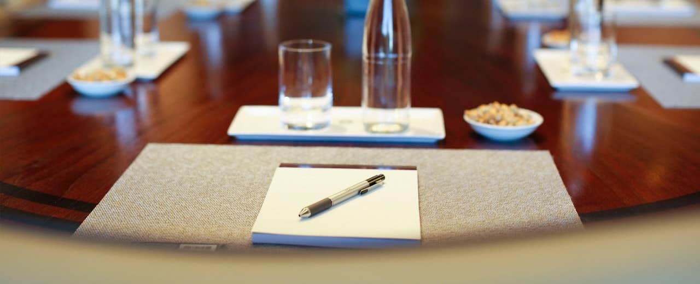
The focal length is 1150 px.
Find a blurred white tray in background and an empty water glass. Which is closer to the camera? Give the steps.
Blurred white tray in background: at (152, 62), depth ≈ 172.3 cm
Empty water glass: at (305, 84), depth ≈ 130.9 cm
Comparison: 130.9 < 172.3
Closer to the camera: empty water glass
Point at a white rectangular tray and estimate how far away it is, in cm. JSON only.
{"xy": [337, 128], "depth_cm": 135.0}
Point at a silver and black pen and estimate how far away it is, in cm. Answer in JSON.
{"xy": [341, 196], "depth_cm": 111.2}
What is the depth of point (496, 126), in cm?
131.4
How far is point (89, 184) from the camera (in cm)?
118.9
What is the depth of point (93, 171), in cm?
122.6
